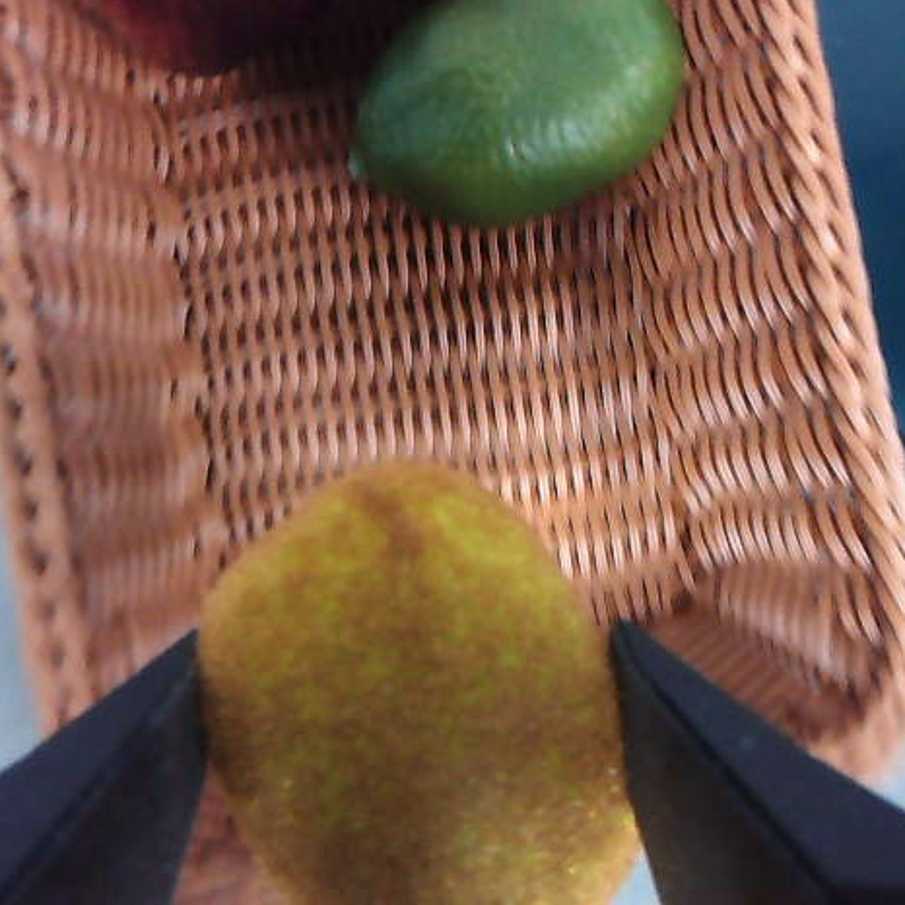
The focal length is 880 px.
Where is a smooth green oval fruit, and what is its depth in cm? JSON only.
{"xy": [533, 84], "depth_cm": 20.4}
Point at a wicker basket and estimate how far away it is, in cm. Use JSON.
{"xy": [218, 327], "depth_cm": 25.1}
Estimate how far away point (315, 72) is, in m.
0.26
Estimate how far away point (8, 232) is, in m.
0.20
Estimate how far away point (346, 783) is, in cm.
9.7
